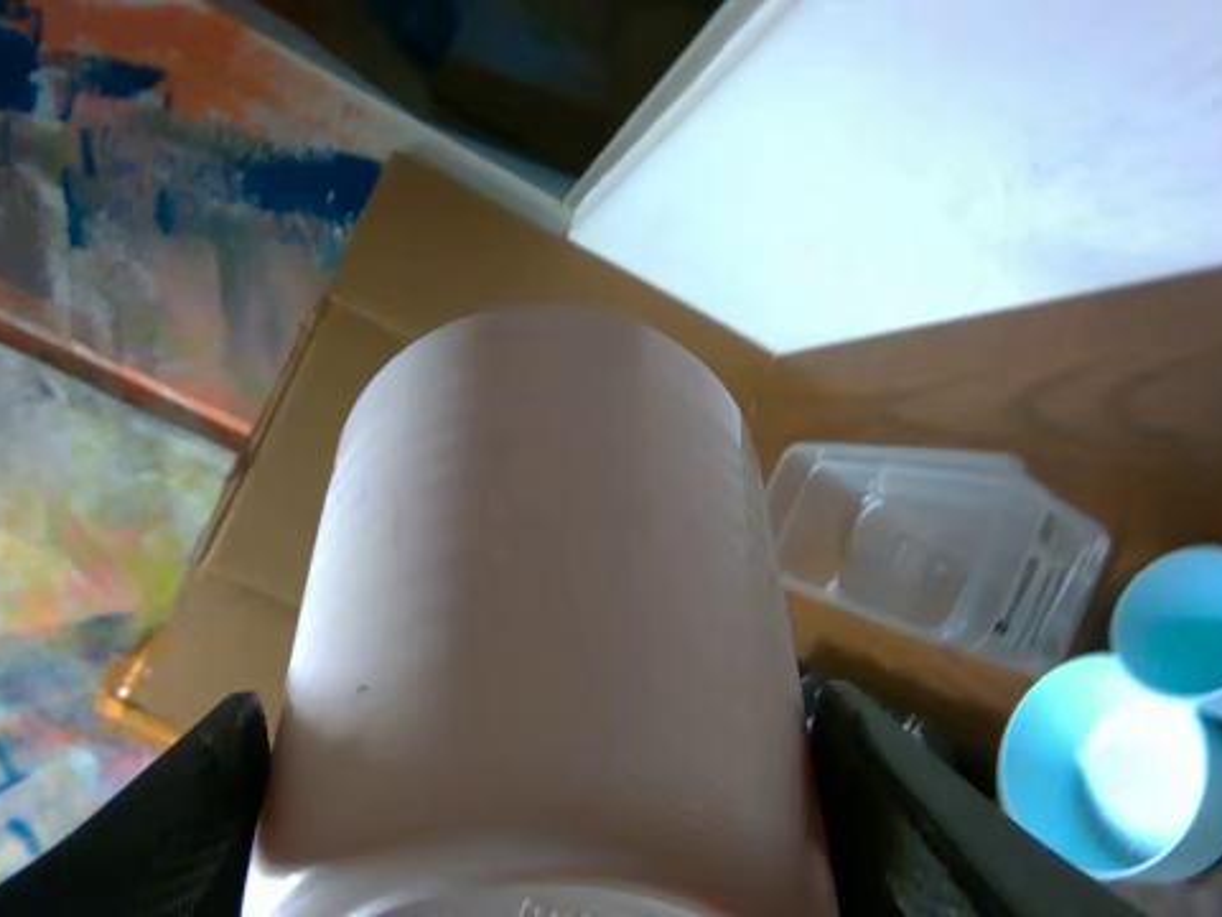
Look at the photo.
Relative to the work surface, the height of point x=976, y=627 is 7.8 cm.
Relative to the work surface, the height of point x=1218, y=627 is 4.0 cm.
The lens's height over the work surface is 46.8 cm.
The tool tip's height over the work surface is 43.4 cm.
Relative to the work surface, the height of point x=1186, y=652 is 4.7 cm.
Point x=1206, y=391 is 0.0 cm above the work surface.
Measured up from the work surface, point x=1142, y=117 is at 15.1 cm.
